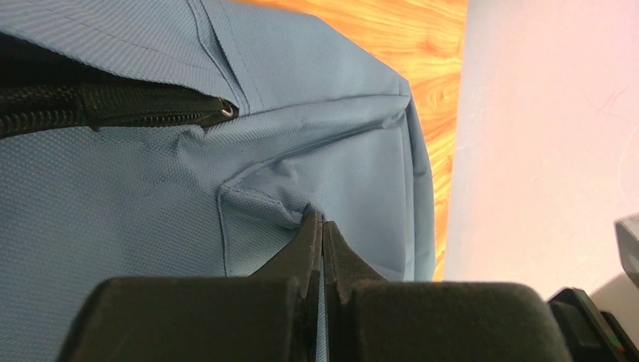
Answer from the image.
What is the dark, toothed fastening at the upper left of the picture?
A zipper
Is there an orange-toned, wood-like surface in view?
Yes, there is
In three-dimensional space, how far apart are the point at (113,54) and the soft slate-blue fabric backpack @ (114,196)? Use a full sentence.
From the point at (113,54) to the soft slate-blue fabric backpack @ (114,196) it is 5.1 centimeters.
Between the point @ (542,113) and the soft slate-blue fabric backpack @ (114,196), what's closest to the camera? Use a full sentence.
Comparing the point @ (542,113) and the soft slate-blue fabric backpack @ (114,196), the smaller distance from the camera belongs to the soft slate-blue fabric backpack.
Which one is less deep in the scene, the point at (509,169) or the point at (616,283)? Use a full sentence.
Of the point at (509,169) and the point at (616,283), the shallower in depth is the point at (616,283).
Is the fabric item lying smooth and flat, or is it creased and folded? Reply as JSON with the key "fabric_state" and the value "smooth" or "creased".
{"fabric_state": "creased"}
